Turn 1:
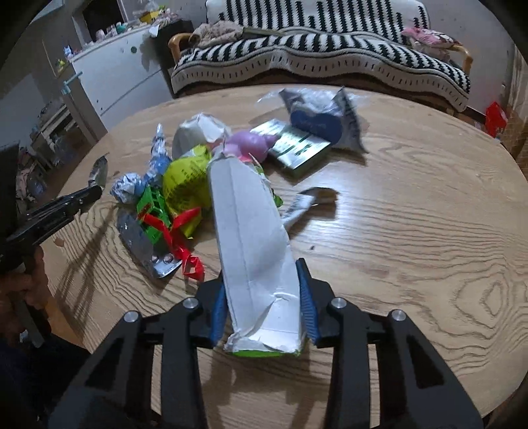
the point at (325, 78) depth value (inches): 28.8
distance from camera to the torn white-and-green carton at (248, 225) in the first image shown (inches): 4.0
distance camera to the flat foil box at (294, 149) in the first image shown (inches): 8.4
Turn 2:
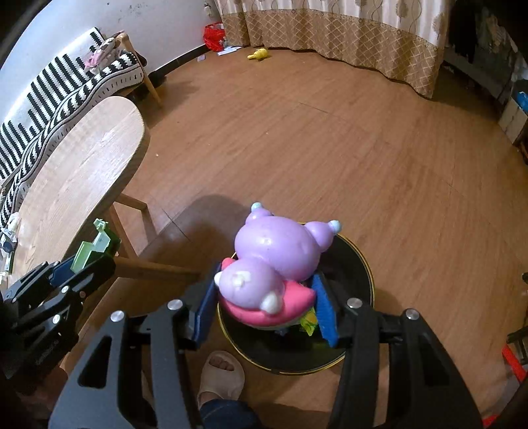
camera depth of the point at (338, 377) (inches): 15.6
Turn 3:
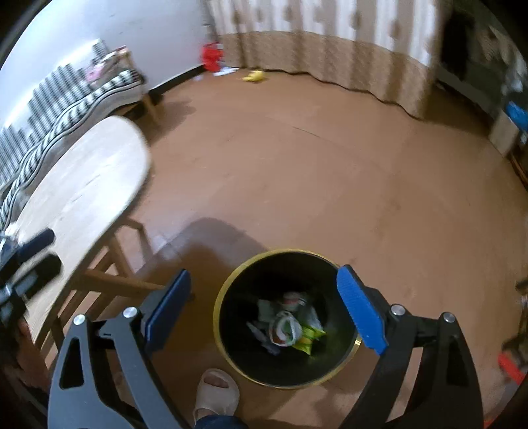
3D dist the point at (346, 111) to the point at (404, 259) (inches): 35.9
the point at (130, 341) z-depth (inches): 2.0
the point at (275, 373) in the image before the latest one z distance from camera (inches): 9.2
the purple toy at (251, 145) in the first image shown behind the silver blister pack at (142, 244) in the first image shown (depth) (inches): 1.5
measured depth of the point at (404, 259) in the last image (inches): 22.0
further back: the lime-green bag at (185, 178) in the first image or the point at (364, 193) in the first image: point at (364, 193) in the first image
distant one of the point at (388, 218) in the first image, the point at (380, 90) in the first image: point at (380, 90) in the first image
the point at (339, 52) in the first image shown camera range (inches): 24.2
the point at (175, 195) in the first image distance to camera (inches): 6.4
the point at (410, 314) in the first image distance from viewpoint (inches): 4.5
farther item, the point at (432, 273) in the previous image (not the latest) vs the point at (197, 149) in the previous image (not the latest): point at (197, 149) in the previous image (not the latest)
